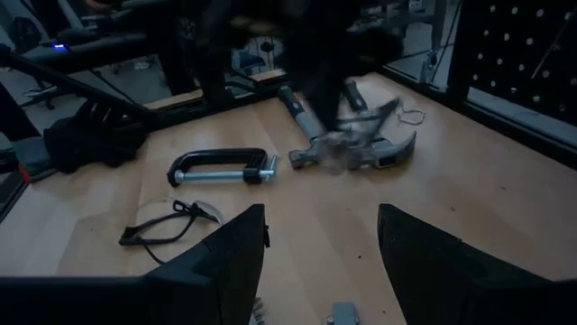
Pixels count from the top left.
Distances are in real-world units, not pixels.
The estimated distance from point (503, 153) to point (255, 286) is 0.416 m.
Measured from the camera, point (255, 286) is 0.091 m away.
The distance from the camera to point (324, 188) is 0.379 m.
Point (255, 279) lies at roughly 0.090 m from the camera.
Point (75, 273) appears at a camera distance of 0.326 m.
